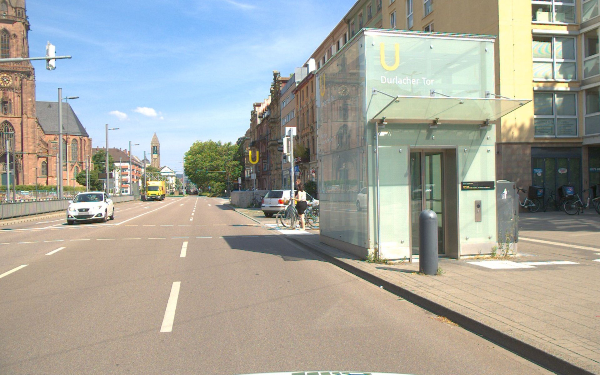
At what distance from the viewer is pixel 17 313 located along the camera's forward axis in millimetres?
6175

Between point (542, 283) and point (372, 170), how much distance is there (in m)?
3.54

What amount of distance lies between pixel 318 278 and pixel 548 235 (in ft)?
27.3

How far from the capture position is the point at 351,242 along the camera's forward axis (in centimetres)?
1060

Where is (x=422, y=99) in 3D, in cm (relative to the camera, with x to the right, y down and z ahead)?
(229, -158, 988)

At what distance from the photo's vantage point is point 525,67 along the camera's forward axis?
2480 centimetres

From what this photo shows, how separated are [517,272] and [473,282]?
162 cm

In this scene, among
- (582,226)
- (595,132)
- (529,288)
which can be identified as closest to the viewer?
(529,288)

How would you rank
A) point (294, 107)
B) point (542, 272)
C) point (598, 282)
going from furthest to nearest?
point (294, 107), point (542, 272), point (598, 282)

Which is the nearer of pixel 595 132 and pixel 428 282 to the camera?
pixel 428 282

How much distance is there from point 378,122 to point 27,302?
631 centimetres

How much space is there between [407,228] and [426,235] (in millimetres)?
1662

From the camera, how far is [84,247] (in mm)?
12974

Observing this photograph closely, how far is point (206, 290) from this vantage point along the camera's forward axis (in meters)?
7.55

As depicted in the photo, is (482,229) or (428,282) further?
(482,229)

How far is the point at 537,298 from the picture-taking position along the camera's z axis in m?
6.26

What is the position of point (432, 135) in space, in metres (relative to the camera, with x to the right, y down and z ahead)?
(2.50, -0.92, 9.88)

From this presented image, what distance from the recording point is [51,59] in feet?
55.7

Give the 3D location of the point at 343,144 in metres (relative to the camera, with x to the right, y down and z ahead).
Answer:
(0.84, -0.83, 10.97)

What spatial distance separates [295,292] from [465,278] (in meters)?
2.65

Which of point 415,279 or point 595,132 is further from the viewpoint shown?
point 595,132

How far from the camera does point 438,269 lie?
801 centimetres

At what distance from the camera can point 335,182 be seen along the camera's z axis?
1169 cm
